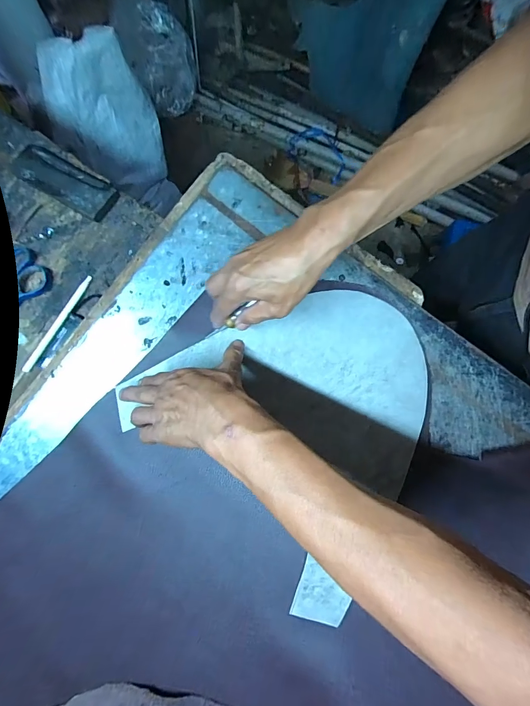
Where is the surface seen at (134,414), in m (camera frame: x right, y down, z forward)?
(-0.134, 0.063, 0.345)

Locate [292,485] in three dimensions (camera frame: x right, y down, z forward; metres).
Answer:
(0.018, 0.091, 0.229)

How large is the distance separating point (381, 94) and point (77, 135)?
108.2cm

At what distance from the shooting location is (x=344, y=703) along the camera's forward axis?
37.2cm

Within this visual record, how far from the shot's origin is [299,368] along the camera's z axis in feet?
1.292

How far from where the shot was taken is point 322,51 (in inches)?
49.85

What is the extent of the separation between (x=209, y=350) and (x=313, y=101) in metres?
1.453

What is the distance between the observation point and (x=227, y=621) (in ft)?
1.198

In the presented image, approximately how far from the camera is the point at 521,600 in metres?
0.172

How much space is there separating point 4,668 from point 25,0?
6.274 ft

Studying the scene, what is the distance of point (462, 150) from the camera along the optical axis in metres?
0.268

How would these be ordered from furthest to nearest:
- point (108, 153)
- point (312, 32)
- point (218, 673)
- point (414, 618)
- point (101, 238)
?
1. point (312, 32)
2. point (108, 153)
3. point (101, 238)
4. point (218, 673)
5. point (414, 618)

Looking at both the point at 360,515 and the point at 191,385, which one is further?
the point at 191,385

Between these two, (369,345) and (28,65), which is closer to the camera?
(369,345)

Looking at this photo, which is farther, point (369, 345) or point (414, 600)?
point (369, 345)

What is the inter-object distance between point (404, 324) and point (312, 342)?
4.38 inches

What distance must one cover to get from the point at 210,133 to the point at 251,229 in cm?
144.9

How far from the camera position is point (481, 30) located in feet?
3.494

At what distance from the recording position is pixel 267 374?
39.5 centimetres

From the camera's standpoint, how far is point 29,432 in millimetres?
396

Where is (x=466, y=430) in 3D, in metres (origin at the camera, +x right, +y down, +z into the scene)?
(0.229, 0.088, 0.382)

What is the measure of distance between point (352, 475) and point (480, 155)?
1.061 ft

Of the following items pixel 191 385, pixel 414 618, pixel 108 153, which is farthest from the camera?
pixel 108 153
